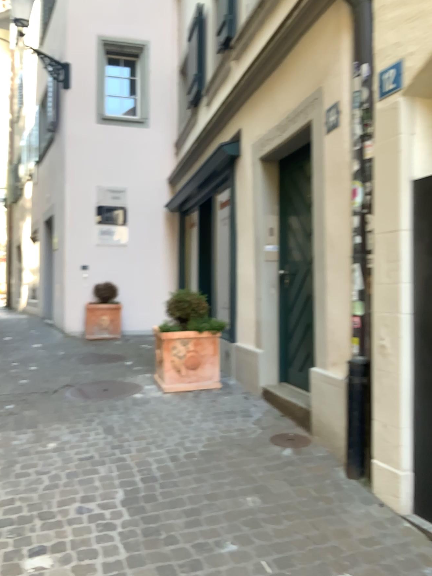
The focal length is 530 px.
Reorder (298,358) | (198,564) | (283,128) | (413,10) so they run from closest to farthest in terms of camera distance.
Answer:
1. (198,564)
2. (413,10)
3. (283,128)
4. (298,358)

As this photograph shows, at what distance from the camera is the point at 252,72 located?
454cm

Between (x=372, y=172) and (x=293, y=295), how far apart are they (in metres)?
1.87

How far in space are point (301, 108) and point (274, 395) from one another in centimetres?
234

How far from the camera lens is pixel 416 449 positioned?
2.62m

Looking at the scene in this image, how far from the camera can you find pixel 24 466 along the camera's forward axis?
10.5 feet

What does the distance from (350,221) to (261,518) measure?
1756mm

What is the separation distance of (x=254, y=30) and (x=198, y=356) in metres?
2.87

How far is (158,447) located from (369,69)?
8.70 feet

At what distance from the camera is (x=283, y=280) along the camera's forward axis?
4.73 m

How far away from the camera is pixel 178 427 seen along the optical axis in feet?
12.8

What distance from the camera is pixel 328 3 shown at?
11.1 feet

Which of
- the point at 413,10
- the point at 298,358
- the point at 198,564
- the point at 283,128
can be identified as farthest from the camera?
the point at 298,358

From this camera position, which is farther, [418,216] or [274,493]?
[274,493]

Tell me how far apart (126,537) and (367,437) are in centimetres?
144

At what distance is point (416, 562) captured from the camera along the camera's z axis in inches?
91.0

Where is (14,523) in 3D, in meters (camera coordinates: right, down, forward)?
(-0.97, 1.14, 2.57)

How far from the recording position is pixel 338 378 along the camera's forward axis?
3.31 meters

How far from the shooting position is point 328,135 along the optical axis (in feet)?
11.2

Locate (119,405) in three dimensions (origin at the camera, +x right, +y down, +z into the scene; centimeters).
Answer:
(-81, 99, 445)

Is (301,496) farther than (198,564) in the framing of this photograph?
Yes

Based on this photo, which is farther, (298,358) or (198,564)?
(298,358)

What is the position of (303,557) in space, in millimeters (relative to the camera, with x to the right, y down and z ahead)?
(382, 1176, 2311)
